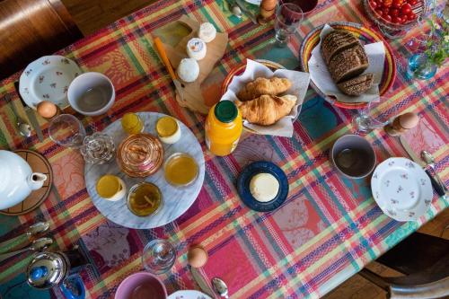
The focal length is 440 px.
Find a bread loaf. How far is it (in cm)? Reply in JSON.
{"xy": [347, 62], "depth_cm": 113.1}
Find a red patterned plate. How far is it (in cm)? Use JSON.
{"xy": [365, 39], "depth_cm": 120.9}
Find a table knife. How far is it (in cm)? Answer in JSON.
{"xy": [169, 67], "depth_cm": 112.5}
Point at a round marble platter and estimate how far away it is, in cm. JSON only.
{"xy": [158, 179], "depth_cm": 104.7}
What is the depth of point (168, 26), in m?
1.197
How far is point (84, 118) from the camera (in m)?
1.106
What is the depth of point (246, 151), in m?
1.112
